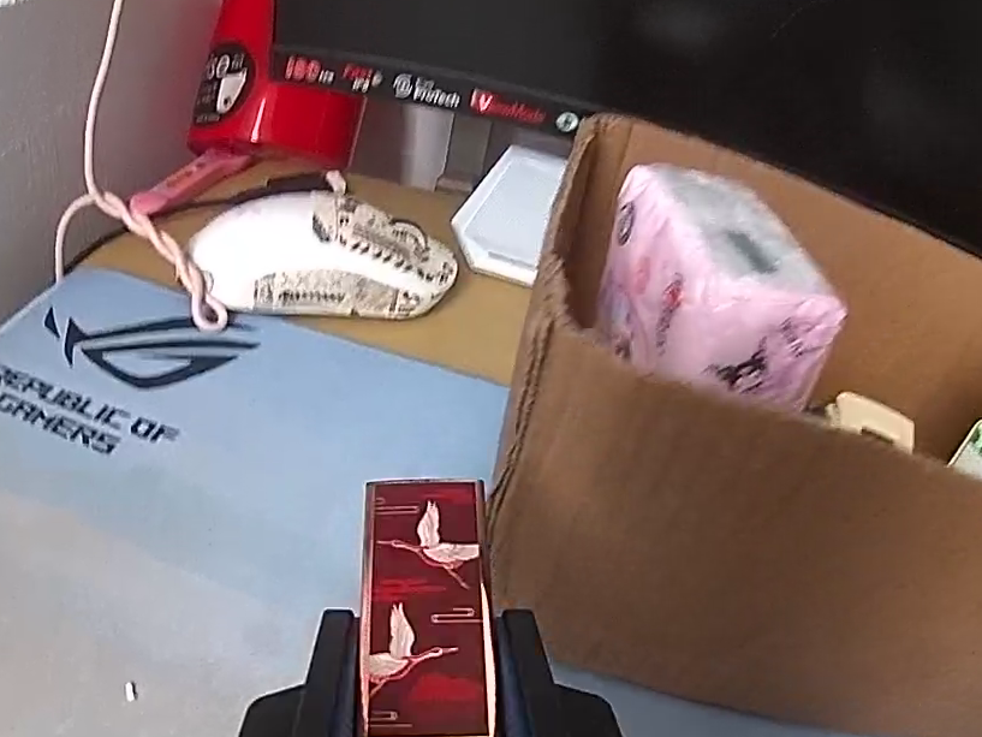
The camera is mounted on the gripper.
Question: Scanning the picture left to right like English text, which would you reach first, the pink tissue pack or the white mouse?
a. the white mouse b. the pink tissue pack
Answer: a.

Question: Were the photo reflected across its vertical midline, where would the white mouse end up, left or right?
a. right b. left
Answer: a.

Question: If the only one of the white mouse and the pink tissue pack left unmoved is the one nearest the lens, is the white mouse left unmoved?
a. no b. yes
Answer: a.

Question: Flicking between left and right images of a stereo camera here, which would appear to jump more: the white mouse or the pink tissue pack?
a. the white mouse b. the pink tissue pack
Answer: b.

